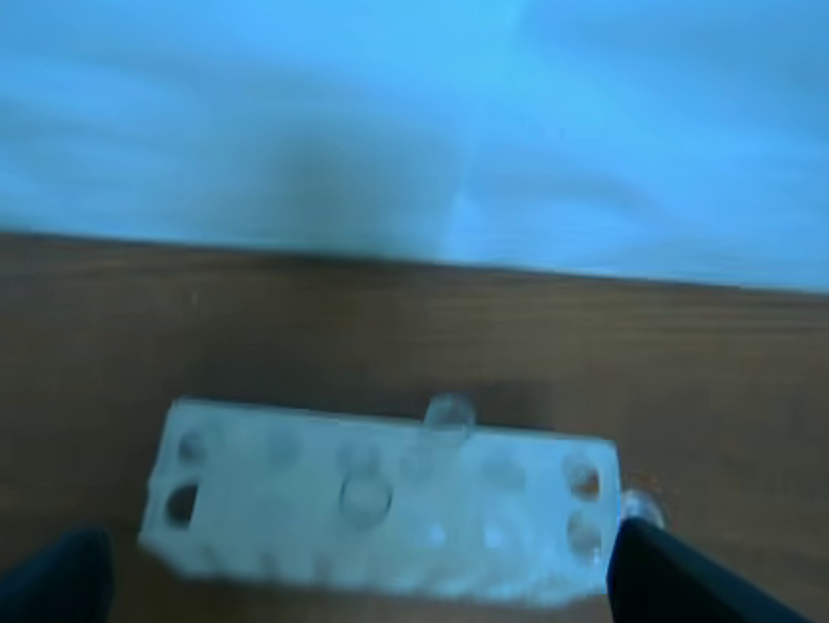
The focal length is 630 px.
Prompt: find the forward offset of the white test tube rack at (x=380, y=502) from the fingertips along the gripper's pointing direction
Use a full sentence.
Response: In the gripper's forward direction, the gap from the tips to the white test tube rack at (x=380, y=502) measures 10.8 centimetres.

